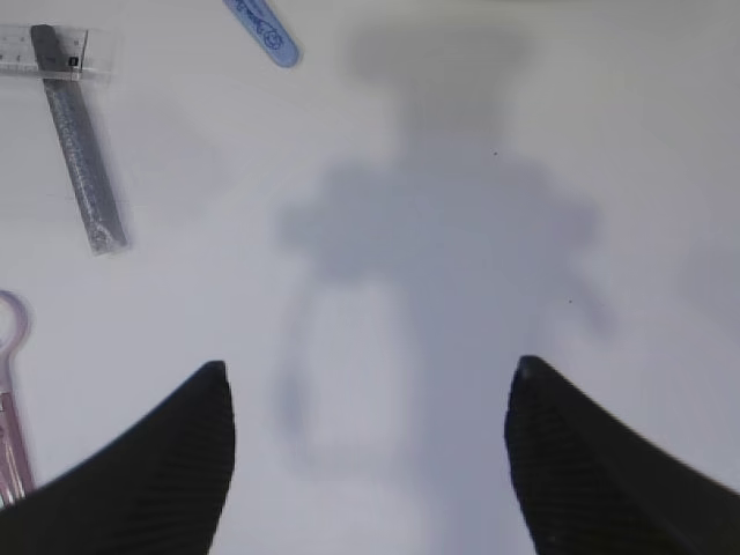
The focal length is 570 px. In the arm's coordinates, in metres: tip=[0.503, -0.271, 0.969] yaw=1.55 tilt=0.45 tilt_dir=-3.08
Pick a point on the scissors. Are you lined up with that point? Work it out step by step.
Scissors: at (16, 482)
Spot straight below the gripper: (373, 312)
Error right in the image ≈ -0.186 m
Error up in the image ≈ -0.088 m
Image right, in the arm's axes = (cos(yaw), sin(yaw)) = (cos(1.55), sin(1.55)) = (0.021, 1.000)
Image up, in the arm's axes = (-sin(yaw), cos(yaw)) = (-1.000, 0.021)
Move = error right × image right + error up × image up = -0.186 × (0.021, 1.000) + (-0.088) × (-1.000, 0.021) = (0.084, -0.188) m
Goal = tip + move = (0.503, -0.271) + (0.084, -0.188) = (0.587, -0.459) m
Distance to move = √(0.084² + (-0.188)²) = 0.206 m
Lined up (within 0.02 m)? 0.206 ≥ 0.02, so no
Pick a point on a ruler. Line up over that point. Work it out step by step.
Ruler: at (16, 46)
Spot straight below the gripper: (373, 312)
Error right in the image ≈ -0.196 m
Error up in the image ≈ 0.146 m
Image right, in the arm's axes = (cos(yaw), sin(yaw)) = (cos(1.55), sin(1.55)) = (0.021, 1.000)
Image up, in the arm's axes = (-sin(yaw), cos(yaw)) = (-1.000, 0.021)
Move = error right × image right + error up × image up = -0.196 × (0.021, 1.000) + 0.146 × (-1.000, 0.021) = (-0.150, -0.193) m
Goal = tip + move = (0.503, -0.271) + (-0.150, -0.193) = (0.353, -0.464) m
Distance to move = √((-0.150)² + (-0.193)²) = 0.244 m
Lined up already (within 0.02 m)? 0.244 ≥ 0.02, so no
